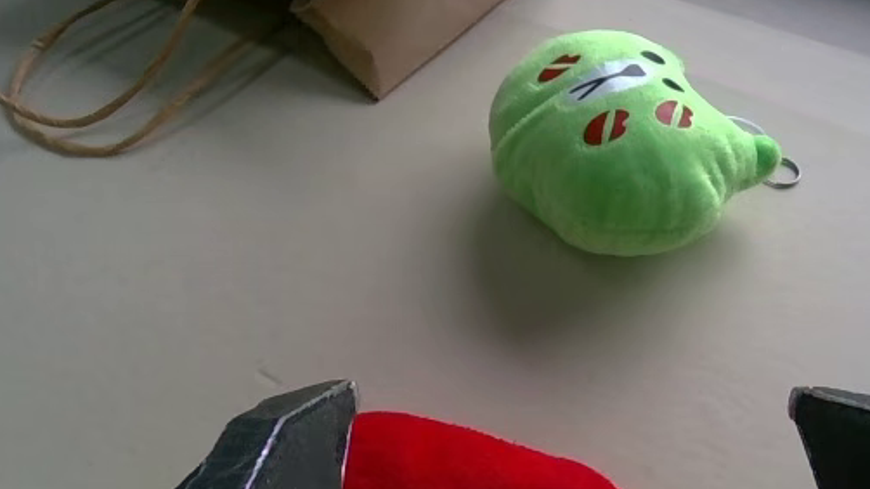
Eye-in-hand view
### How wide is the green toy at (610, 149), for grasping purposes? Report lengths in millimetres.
85 millimetres

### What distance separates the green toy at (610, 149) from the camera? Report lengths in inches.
8.1 inches

